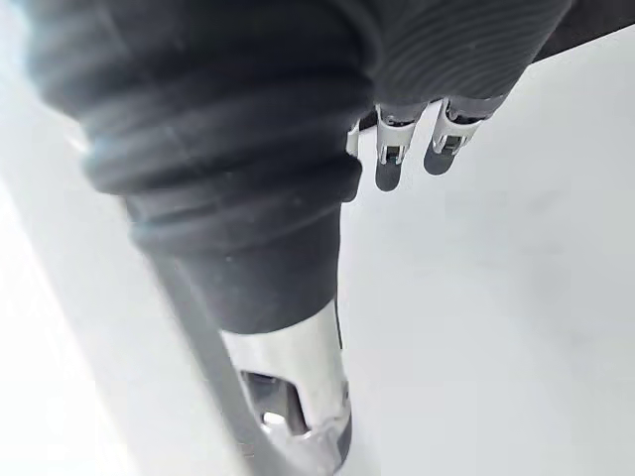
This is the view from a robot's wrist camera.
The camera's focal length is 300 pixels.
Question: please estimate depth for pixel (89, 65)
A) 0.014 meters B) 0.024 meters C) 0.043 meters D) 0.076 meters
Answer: C

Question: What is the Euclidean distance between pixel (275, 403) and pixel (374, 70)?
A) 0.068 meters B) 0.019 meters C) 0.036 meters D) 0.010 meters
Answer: A

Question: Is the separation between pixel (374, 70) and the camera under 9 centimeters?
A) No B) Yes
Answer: B

